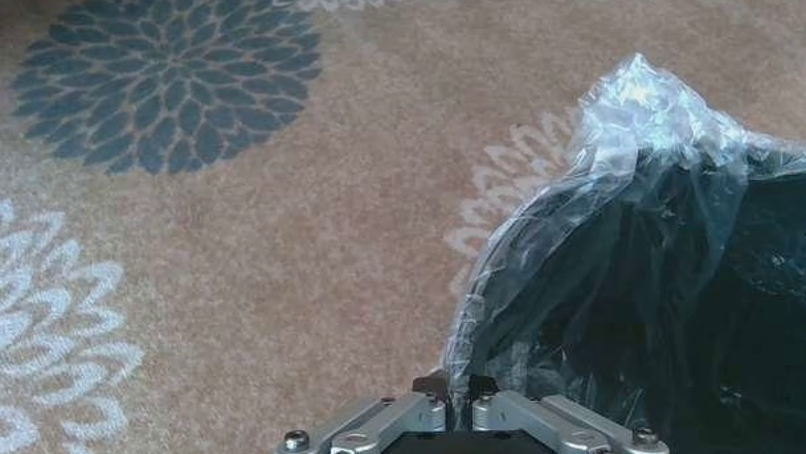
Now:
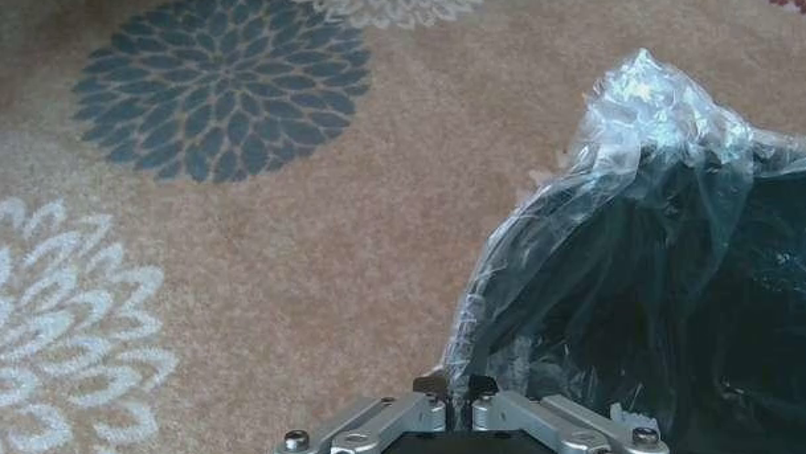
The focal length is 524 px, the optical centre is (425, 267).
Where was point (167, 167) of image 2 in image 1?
[119, 160]
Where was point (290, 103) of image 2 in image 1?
[242, 90]
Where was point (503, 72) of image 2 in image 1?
[454, 49]
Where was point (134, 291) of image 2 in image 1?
[93, 288]
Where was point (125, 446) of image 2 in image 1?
[94, 441]
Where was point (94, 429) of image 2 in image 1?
[62, 427]
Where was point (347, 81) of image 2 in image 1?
[299, 65]
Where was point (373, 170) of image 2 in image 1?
[330, 153]
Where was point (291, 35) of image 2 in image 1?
[239, 20]
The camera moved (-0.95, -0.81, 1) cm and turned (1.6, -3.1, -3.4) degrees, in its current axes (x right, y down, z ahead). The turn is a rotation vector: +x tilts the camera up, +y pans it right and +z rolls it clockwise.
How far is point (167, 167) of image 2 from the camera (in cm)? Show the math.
Same point in image 1: (119, 160)
Lens distortion: small
Without the rotation = (119, 160) rotated by (-1.6, 3.1, 3.4) degrees = (164, 162)
Parallax in y = 162 - 167 = -5 px, too small to triangulate
Depth by eye: about 59.8 cm
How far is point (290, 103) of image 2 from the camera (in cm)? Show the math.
Same point in image 1: (242, 90)
Lens distortion: small
Without the rotation = (242, 90) rotated by (-1.6, 3.1, 3.4) degrees = (285, 100)
Parallax in x = 285 - 290 = -5 px, too small to triangulate
Depth by eye: about 66.0 cm
